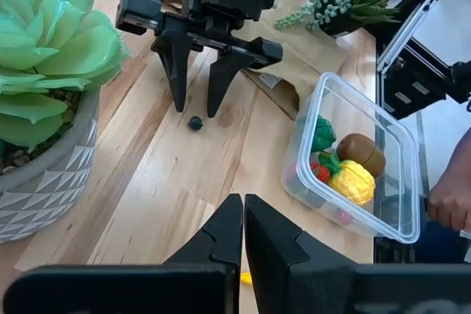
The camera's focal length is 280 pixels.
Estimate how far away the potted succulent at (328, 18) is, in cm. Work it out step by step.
Real size ~ 17.6 cm
Endpoints: (283, 18), (392, 18)
Apparent size = 392 - 283 = 109 px
Depth = focal length * real size / apparent size = 280 * 17.6 / 109 = 45.2 cm
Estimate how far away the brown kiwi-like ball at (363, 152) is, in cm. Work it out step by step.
Real size ~ 6.4 cm
Endpoints: (341, 141), (385, 164)
Apparent size = sqrt((385 - 341)**2 + (164 - 141)**2) = 50 px
Depth = focal length * real size / apparent size = 280 * 6.4 / 50 = 35.8 cm
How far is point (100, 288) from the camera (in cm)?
3.5
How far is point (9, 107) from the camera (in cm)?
9.9
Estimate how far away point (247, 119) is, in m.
0.358
